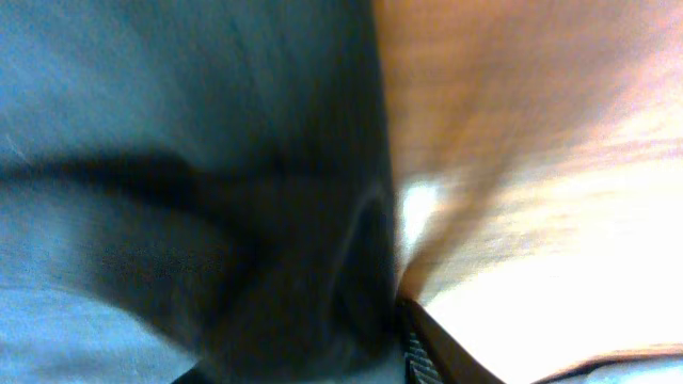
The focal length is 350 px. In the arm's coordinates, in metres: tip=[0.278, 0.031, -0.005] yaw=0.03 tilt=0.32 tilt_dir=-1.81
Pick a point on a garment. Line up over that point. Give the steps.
Garment: pixel (197, 196)
Going straight down, the gripper lands at: (337, 317)
Error right in the picture: about -0.026 m
Error up in the picture: about 0.045 m
Picture right, in the arm's axes = (cos(yaw), sin(yaw)) = (cos(0.03), sin(0.03)) = (1.000, 0.030)
Picture up, in the arm's axes = (-sin(yaw), cos(yaw)) = (-0.030, 1.000)
Move = error right * picture right + error up * picture up = -0.026 * (1.000, 0.030) + 0.045 * (-0.030, 1.000) = (-0.027, 0.044) m
Target = tip + move = (0.278, 0.031) + (-0.027, 0.044) = (0.251, 0.075) m
Length of the move = sqrt((-0.027)^2 + 0.044^2) = 0.052 m
Lined up already (within 0.02 m)? 0.052 >= 0.02, so no
